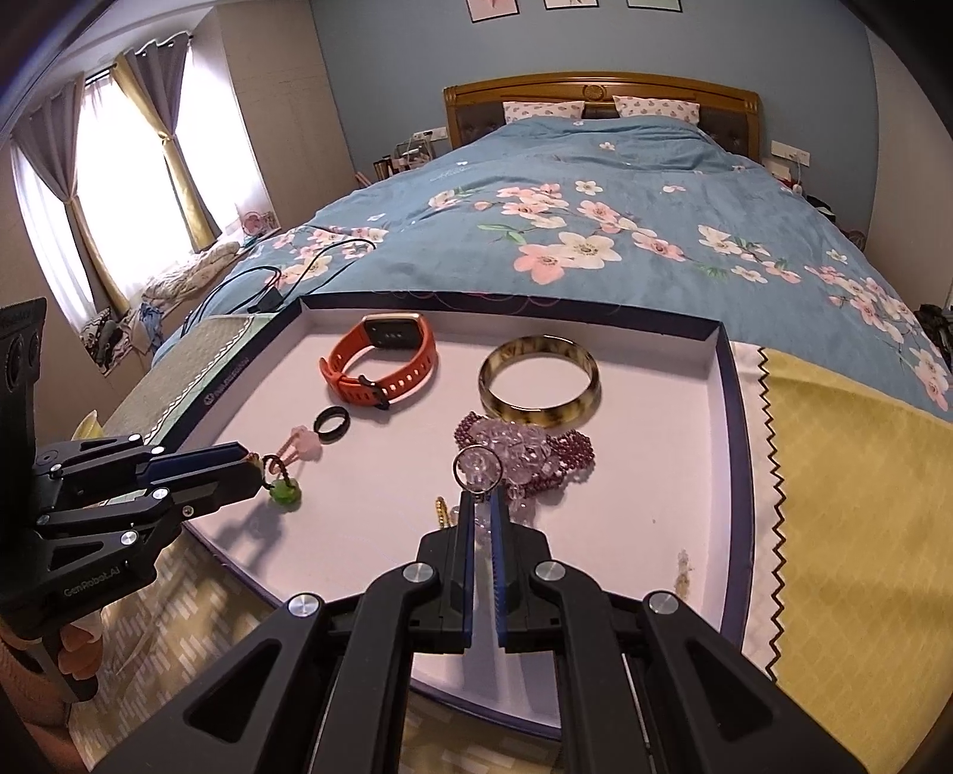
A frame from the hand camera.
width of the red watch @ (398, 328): 7 centimeters
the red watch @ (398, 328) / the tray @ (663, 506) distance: 17 centimeters
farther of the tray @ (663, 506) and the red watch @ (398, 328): the red watch
